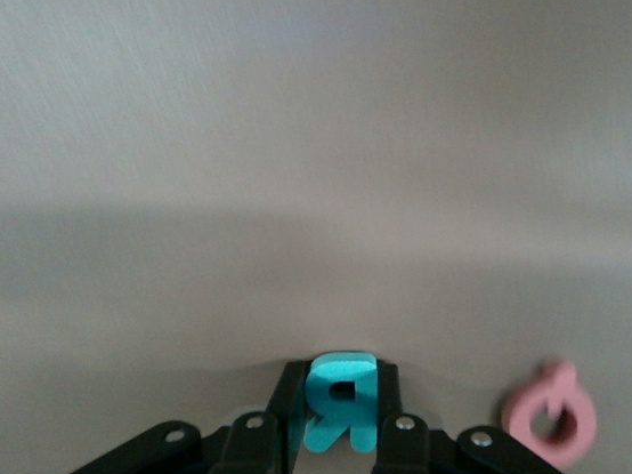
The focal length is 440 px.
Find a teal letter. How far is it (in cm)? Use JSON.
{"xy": [339, 402], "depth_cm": 14.7}
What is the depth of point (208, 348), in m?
0.155
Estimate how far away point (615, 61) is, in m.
0.150
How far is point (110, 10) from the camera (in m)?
0.139
